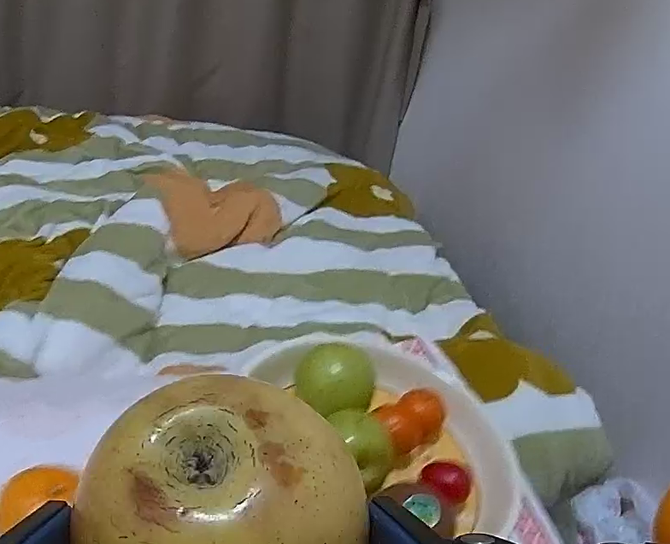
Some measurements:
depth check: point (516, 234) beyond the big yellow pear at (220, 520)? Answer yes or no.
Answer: yes
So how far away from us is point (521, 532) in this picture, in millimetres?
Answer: 402 millimetres.
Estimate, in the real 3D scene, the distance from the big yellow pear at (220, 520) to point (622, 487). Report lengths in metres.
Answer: I'd say 0.928 metres.
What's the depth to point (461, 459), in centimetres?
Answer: Around 44.2 centimetres.
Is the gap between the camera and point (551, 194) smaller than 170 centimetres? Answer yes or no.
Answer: yes
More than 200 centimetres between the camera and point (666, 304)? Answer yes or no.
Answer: no
